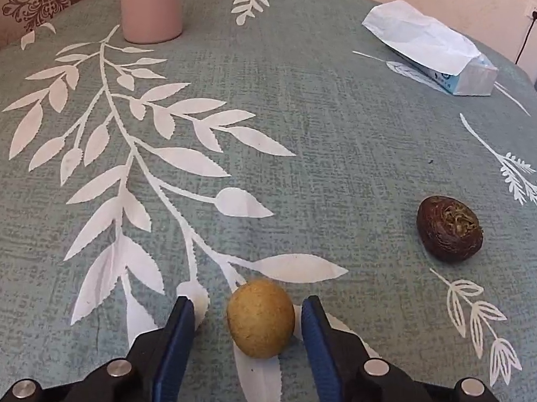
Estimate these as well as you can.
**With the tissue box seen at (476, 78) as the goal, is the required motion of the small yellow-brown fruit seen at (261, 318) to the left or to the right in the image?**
right

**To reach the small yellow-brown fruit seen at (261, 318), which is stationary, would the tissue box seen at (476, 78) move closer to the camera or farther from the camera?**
closer

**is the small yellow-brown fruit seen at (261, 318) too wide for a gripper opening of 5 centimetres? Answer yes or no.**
no

